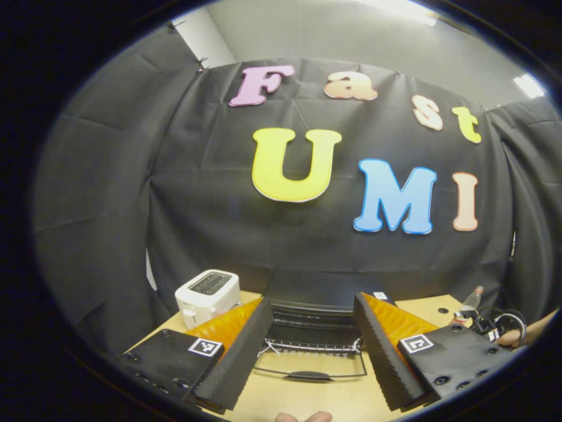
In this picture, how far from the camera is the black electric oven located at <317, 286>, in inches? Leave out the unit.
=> 19.0
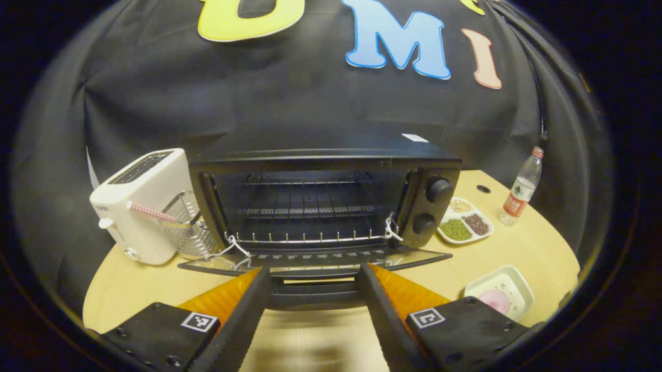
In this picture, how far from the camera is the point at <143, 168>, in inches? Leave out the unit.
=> 9.9
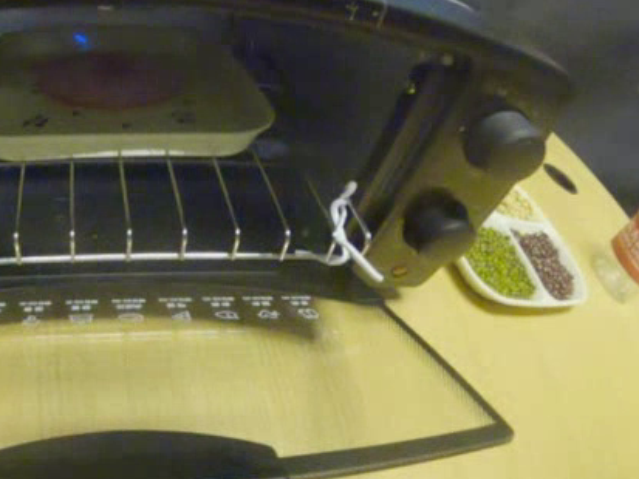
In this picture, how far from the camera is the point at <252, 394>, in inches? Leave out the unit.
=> 8.7
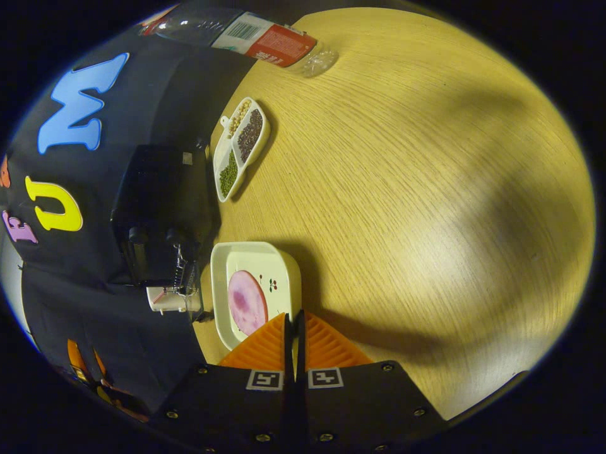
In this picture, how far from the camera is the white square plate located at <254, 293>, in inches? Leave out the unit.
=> 7.5
